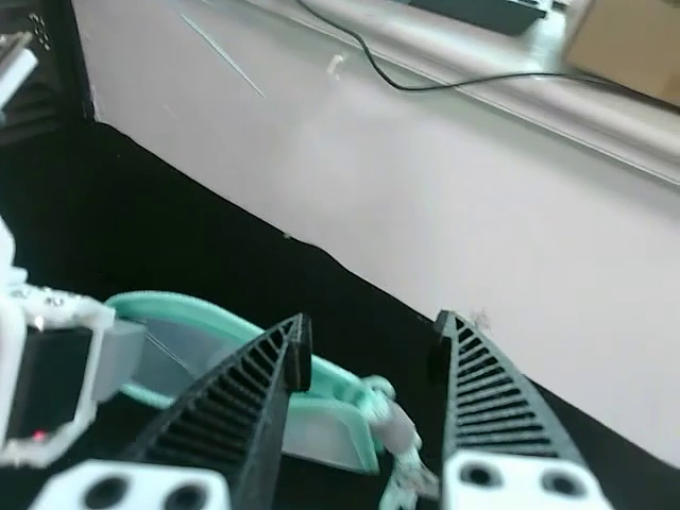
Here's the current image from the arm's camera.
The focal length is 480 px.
If I'm looking through this camera, how far away is pixel 123,196? Tell me briefly.
Depth: 63 cm.

Going by depth from the camera, is pixel 145,260 the nearer one relative to pixel 83,124?
yes

How far are pixel 123,196 and pixel 185,103 from each other? Tell me briefly.
I get 15 cm.

Tell me: pixel 185,103 or pixel 385,112, which is nearer the camera? Tell me briefly.
Pixel 385,112 is in front.

From this vantage point, how far off is pixel 188,410? Tell me briefly.
Pixel 188,410 sits about 9 cm away.

Tell me the distance between the camera and pixel 406,406. Tell me briefly.
Depth: 44 cm.

